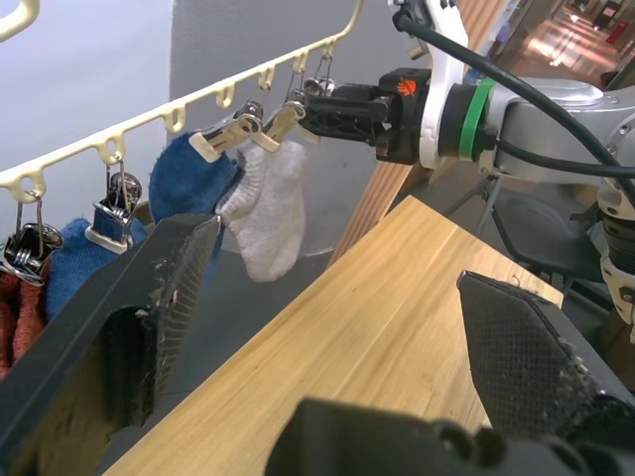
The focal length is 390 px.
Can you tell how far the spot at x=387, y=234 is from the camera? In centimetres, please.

Maybe 61.1cm.

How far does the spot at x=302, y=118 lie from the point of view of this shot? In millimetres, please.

Close to 250mm.

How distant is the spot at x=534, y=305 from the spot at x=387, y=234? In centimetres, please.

Straight line: 53.8cm.

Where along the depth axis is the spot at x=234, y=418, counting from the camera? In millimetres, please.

About 366mm from the camera.

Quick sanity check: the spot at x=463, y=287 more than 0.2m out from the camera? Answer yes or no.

No

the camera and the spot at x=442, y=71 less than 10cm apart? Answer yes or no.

No

